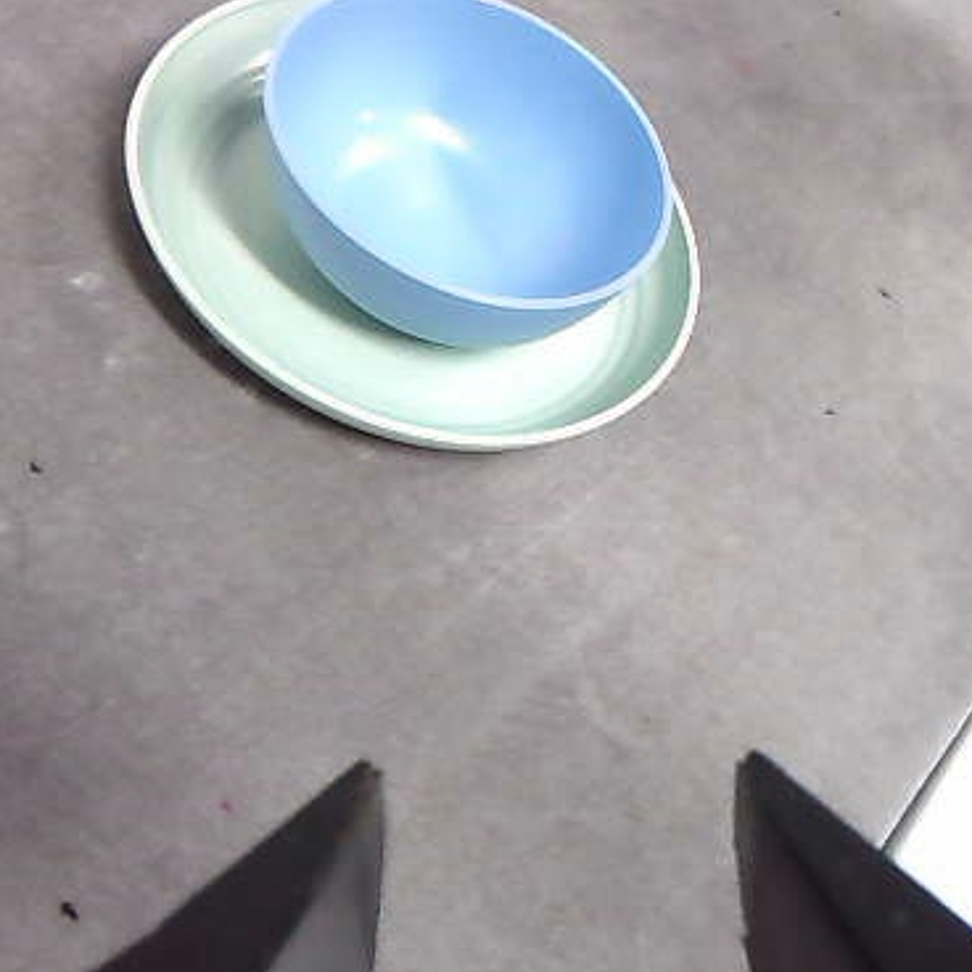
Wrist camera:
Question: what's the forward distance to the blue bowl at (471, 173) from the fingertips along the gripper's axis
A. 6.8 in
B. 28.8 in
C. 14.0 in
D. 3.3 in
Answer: C

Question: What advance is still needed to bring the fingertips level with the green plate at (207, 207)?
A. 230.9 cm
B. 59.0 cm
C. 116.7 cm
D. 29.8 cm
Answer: D

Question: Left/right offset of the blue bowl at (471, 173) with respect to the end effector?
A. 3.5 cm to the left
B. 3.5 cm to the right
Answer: A

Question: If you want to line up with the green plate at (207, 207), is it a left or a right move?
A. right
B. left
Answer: B

